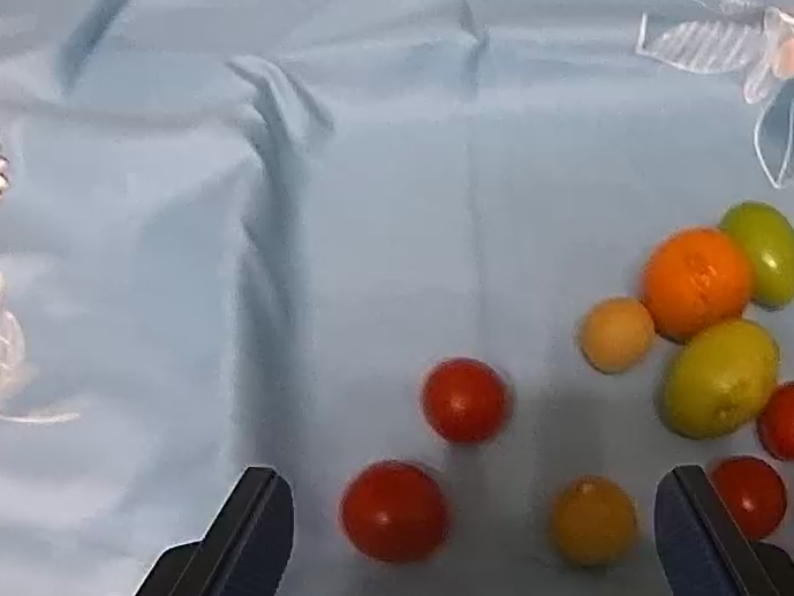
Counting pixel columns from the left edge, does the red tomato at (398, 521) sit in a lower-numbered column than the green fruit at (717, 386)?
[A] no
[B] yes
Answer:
B
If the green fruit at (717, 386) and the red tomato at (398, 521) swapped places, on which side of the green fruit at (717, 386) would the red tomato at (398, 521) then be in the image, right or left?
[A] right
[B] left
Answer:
A
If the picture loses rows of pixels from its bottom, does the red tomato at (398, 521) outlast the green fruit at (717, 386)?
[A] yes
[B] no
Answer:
B
